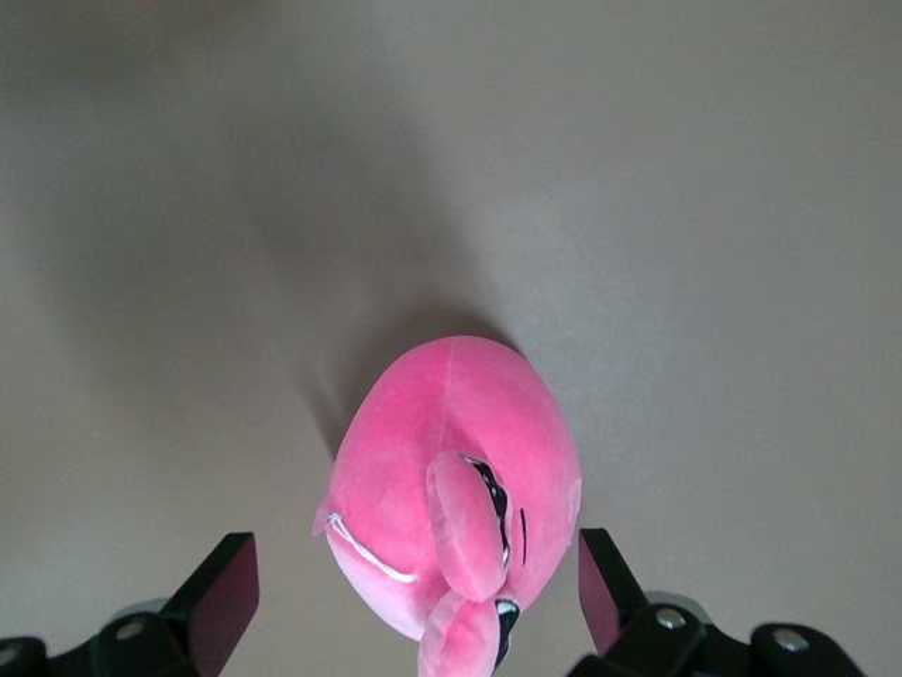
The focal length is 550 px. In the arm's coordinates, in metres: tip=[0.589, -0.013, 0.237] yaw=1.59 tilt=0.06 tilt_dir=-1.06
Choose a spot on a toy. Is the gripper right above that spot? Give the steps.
Toy: at (451, 480)
Going straight down, the gripper lands at: (443, 425)
Gap right in the image ≈ 0.007 m
Gap up in the image ≈ -0.009 m
Image right, in the arm's axes = (cos(yaw), sin(yaw)) = (cos(1.59), sin(1.59)) = (-0.019, 1.000)
Image up, in the arm's axes = (-sin(yaw), cos(yaw)) = (-1.000, -0.019)
Move = gap right × image right + gap up × image up = 0.007 × (-0.019, 1.000) + (-0.009) × (-1.000, -0.019) = (0.009, 0.007) m
Goal = tip + move = (0.589, -0.013) + (0.009, 0.007) = (0.598, -0.006) m
Length of the move = √(0.009² + 0.007²) = 0.011 m
Lined up (within 0.02 m)? 0.011 < 0.02, so yes
